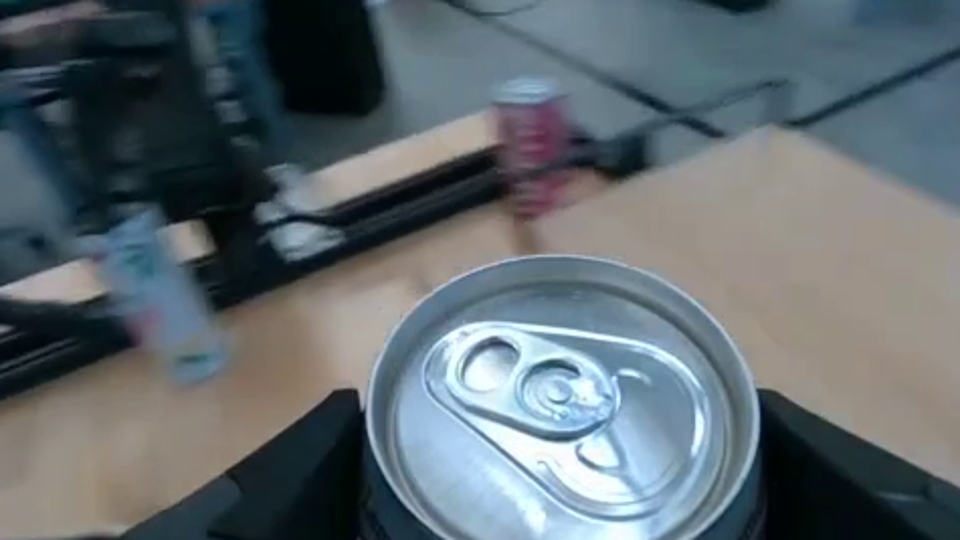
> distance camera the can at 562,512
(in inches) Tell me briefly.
Approximately 3.3 inches.
